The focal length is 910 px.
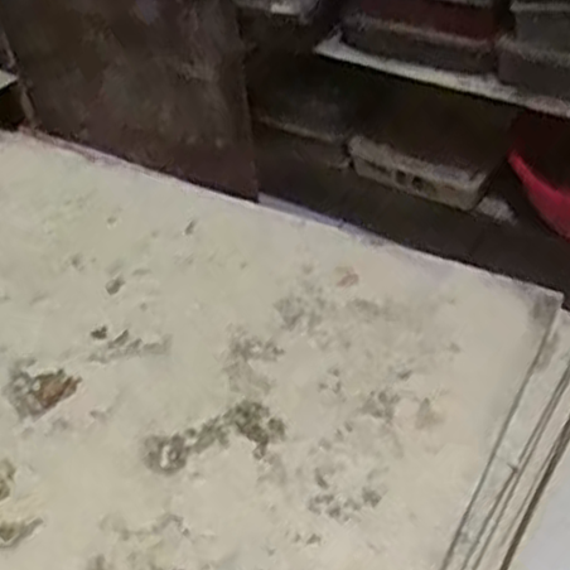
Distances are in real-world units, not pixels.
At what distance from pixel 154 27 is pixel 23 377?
4.060 feet

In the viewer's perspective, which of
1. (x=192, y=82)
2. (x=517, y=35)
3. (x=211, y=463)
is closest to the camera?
(x=211, y=463)

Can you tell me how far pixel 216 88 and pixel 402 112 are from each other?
1.234ft

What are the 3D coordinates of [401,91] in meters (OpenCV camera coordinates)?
(0.216, -0.357, 1.698)

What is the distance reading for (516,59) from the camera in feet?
4.87

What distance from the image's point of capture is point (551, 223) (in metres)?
1.67

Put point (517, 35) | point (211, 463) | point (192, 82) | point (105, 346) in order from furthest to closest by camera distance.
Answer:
point (192, 82), point (517, 35), point (105, 346), point (211, 463)

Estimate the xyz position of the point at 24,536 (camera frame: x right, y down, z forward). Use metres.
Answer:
(-0.168, 0.163, 0.593)

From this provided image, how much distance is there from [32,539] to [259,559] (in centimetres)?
15.0

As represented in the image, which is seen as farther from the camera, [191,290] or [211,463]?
[191,290]

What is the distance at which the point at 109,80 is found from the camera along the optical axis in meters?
1.90

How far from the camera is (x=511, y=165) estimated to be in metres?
1.63

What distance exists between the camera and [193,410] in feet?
2.14

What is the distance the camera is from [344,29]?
168.2 centimetres

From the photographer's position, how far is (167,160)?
1986 millimetres

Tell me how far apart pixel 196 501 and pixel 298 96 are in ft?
4.33

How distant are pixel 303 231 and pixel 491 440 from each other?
255mm

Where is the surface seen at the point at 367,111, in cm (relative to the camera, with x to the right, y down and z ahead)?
(16.0, -33.3, 177.1)

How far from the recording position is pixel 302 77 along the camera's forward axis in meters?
1.78

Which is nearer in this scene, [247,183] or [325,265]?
[325,265]

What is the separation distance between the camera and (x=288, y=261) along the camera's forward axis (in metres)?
0.75

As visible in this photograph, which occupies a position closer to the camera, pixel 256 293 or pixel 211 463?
pixel 211 463

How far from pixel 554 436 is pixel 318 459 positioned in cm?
16.6
